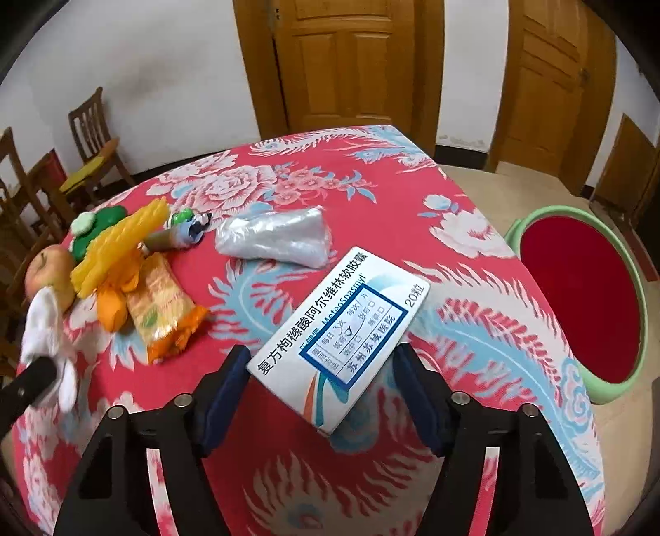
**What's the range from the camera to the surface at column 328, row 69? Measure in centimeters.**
I'd estimate 108.8 centimeters.

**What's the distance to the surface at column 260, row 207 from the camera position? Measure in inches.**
It's roughly 8.2 inches from the lens.

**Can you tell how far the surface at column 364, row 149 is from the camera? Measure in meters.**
Maybe 0.260 meters.

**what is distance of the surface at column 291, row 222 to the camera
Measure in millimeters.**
Somewhere near 146 millimeters.

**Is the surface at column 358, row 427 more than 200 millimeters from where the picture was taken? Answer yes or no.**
no

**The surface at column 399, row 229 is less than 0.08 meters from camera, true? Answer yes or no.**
no

